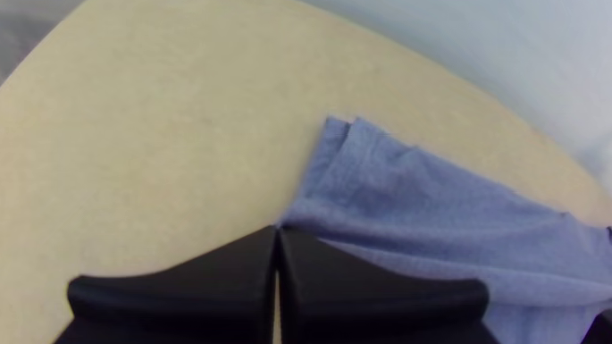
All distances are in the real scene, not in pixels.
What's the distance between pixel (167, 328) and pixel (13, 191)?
It's about 18.9 centimeters.
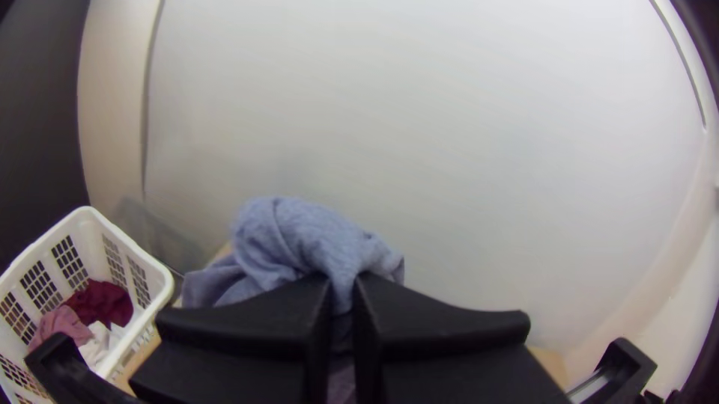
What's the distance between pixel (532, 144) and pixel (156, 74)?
It's about 89.2 centimeters.
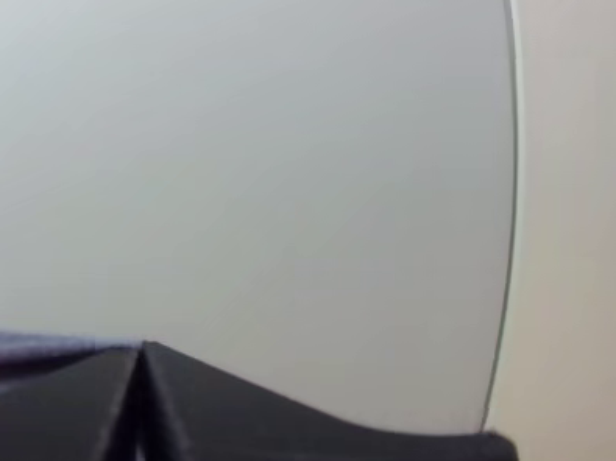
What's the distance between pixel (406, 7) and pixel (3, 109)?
It's about 36.6 centimeters.
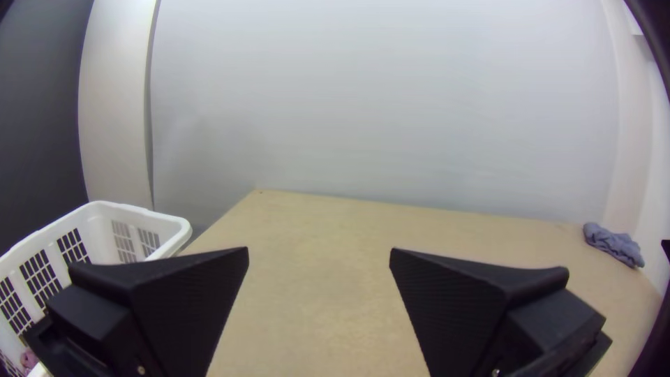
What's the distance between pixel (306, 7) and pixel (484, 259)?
It's about 62.9 centimeters.
